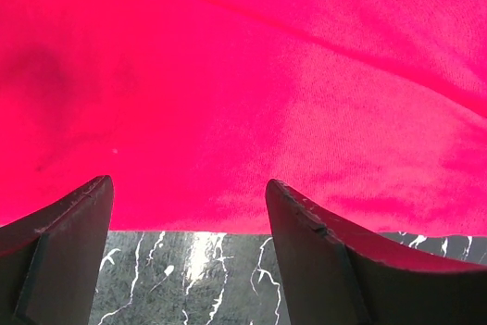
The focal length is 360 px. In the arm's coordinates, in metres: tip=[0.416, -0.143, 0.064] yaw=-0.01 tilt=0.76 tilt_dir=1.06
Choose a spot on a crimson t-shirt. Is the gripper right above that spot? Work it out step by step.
Crimson t-shirt: pixel (202, 73)
Where the gripper would land: (153, 160)
Gap right in the image ≈ 0.027 m
Gap up in the image ≈ 0.045 m
Image right, in the arm's axes = (cos(yaw), sin(yaw)) = (cos(-0.01), sin(-0.01)) = (1.000, -0.010)
Image up, in the arm's axes = (-sin(yaw), cos(yaw)) = (0.010, 1.000)
Move = gap right × image right + gap up × image up = 0.027 × (1.000, -0.010) + 0.045 × (0.010, 1.000) = (0.027, 0.045) m
New position = tip + move = (0.416, -0.143) + (0.027, 0.045) = (0.443, -0.098) m
Distance to move = √(0.027² + 0.045²) = 0.052 m
Lined up (within 0.02 m)? 0.052 ≥ 0.02, so no
